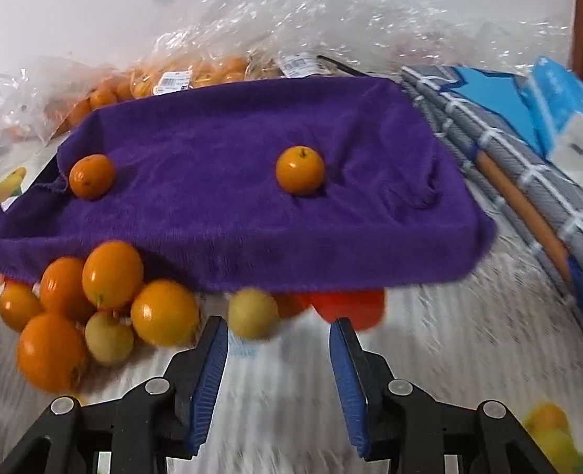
point (521, 161) distance from viewpoint - 16.6 cm
measured depth of point (446, 73) - 25.9 cm
viewer distance to point (97, 420) - 6.1 cm
direct distance point (521, 161)–point (384, 131) - 11.6 cm
